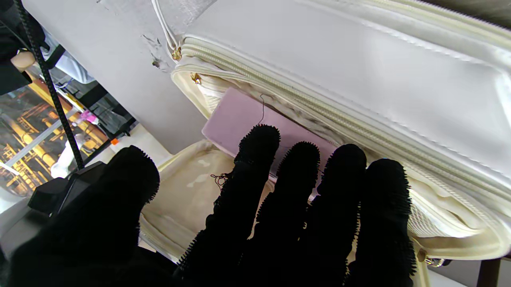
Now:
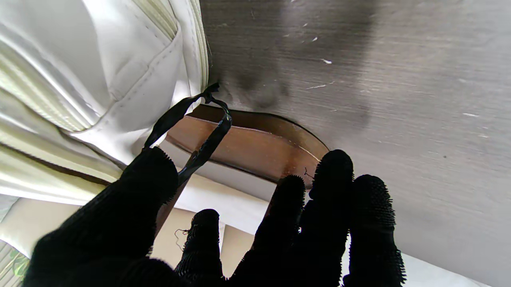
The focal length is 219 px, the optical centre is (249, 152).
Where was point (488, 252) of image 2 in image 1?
out of view
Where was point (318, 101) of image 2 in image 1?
out of view
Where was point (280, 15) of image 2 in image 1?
out of view
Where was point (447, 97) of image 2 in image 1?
out of view
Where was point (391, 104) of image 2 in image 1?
out of view
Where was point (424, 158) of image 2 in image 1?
out of view
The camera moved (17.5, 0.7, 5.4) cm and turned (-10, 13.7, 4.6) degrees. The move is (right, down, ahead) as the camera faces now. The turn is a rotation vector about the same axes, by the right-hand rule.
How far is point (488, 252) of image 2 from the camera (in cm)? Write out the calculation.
In image 1: out of view, so can't triangulate
Depth by eye ≈ 21.3 cm
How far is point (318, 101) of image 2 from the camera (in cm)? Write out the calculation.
In image 1: out of view, so can't triangulate
Depth by eye ≈ 13.0 cm
